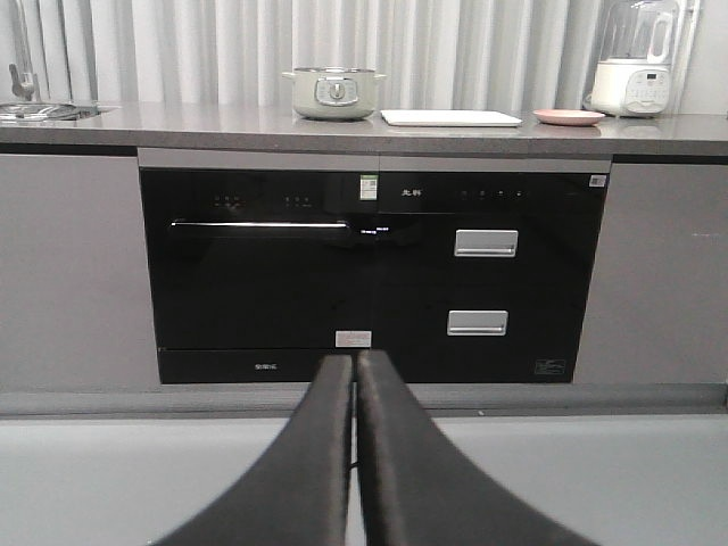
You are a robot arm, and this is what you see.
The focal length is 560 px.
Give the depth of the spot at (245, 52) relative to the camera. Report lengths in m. 1.953 m.
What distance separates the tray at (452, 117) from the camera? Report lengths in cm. 166.7 cm.
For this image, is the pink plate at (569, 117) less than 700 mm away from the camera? No.
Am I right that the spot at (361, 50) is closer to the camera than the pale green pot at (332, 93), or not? No.
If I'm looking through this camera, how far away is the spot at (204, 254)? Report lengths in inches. 57.4 in.
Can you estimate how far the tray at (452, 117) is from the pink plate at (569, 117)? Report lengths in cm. 32.3 cm.
